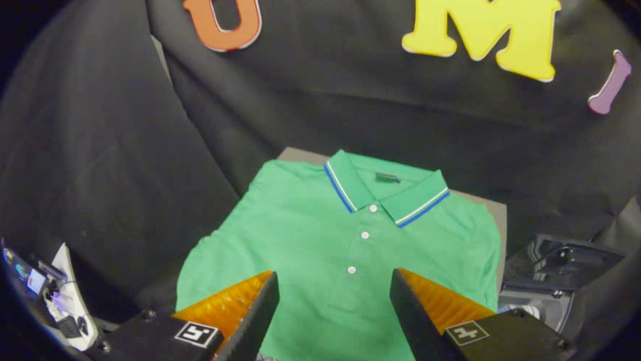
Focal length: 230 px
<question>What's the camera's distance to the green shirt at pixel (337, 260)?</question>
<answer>Somewhere near 23.4 centimeters.</answer>
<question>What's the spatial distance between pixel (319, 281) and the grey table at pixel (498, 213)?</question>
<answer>It comes to 24.2 centimeters.</answer>
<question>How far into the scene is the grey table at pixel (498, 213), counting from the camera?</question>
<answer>Estimated at 23.5 centimeters.</answer>
